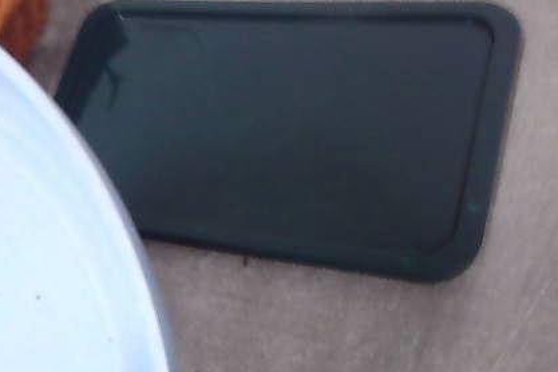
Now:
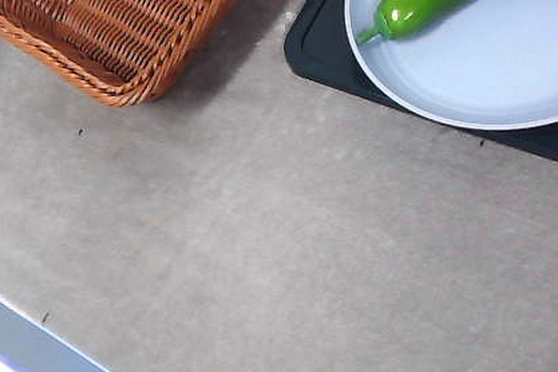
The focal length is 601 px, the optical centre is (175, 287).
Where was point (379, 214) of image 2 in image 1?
hidden
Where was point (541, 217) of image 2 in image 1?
[323, 338]
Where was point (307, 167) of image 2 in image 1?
hidden
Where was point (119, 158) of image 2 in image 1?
out of view
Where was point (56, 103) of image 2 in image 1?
out of view
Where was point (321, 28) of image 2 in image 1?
hidden
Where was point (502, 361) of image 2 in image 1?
out of view
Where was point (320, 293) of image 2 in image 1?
out of view
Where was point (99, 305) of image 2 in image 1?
out of view
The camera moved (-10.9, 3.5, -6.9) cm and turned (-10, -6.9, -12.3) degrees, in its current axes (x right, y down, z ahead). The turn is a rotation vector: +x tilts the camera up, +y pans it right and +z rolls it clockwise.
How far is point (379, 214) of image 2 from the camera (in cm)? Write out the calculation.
Match in image 1: hidden, so can't triangulate
Depth: about 39.7 cm
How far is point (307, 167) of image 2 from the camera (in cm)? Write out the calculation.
Match in image 1: hidden, so can't triangulate
Depth: about 42.3 cm
